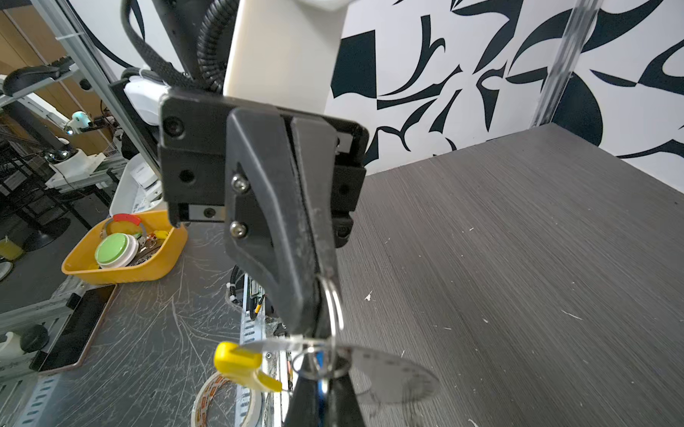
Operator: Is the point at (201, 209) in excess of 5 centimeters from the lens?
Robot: Yes
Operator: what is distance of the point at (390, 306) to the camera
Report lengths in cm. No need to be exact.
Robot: It's 44 centimeters away.
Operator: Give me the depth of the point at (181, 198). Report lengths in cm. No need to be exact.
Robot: The camera is 12 centimeters from the point at (181, 198).
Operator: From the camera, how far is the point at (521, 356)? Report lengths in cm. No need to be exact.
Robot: I'd estimate 37 centimeters.
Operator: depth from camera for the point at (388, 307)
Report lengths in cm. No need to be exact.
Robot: Its depth is about 44 centimeters.
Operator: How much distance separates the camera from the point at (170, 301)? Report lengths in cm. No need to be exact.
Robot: 49 centimeters from the camera.
